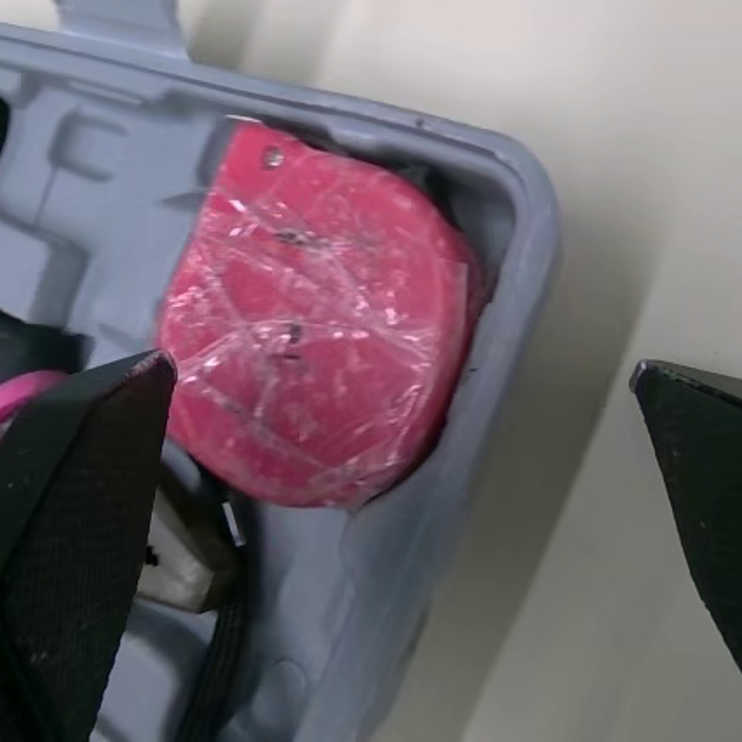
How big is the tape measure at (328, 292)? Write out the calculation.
Actual size ≈ 5.9 cm
Endpoints: (250, 494), (377, 168)
Size in the image = sqrt((377 - 250)^2 + (494 - 168)^2) = 350 px
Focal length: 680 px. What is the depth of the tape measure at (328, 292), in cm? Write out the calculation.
Distance from the camera = focal length * actual size / size in the image = 680 * 5.9 / 350 = 11.5 cm
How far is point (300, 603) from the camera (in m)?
0.123
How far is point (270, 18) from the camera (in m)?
0.155
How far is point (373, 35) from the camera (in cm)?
14.1
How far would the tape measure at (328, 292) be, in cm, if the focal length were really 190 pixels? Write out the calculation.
Distance from the camera = focal length * actual size / size in the image = 190 * 5.9 / 350 = 3.2 cm
